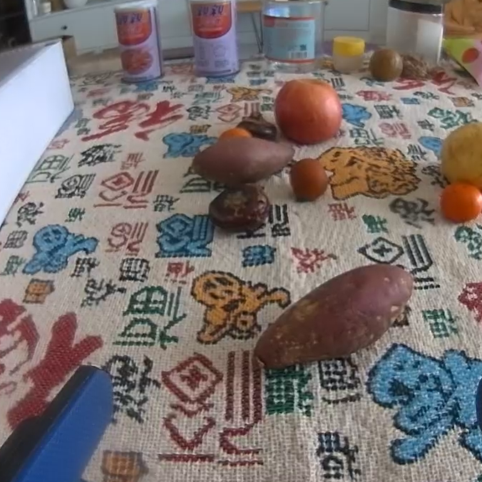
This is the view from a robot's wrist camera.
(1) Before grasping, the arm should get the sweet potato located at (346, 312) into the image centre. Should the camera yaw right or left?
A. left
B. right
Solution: B. right
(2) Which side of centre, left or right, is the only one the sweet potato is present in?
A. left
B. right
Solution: B. right
